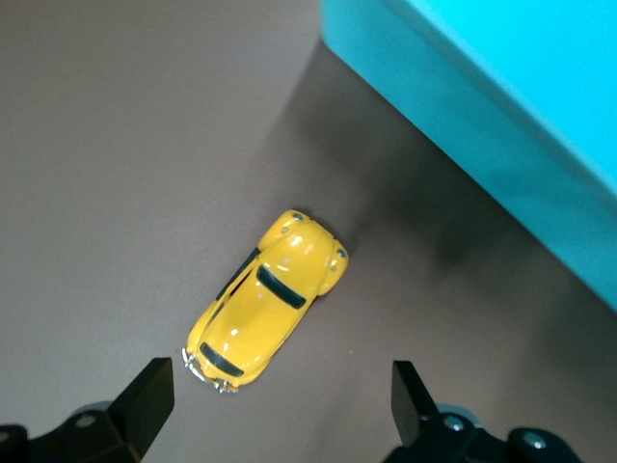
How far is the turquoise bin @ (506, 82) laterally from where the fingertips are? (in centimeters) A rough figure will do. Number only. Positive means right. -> +7
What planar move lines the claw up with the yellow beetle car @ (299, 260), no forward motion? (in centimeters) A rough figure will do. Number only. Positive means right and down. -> [+1, -4]
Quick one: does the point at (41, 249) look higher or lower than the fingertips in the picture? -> higher
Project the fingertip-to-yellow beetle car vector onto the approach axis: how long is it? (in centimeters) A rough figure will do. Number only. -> 4
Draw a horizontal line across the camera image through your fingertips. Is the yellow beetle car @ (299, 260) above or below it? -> above
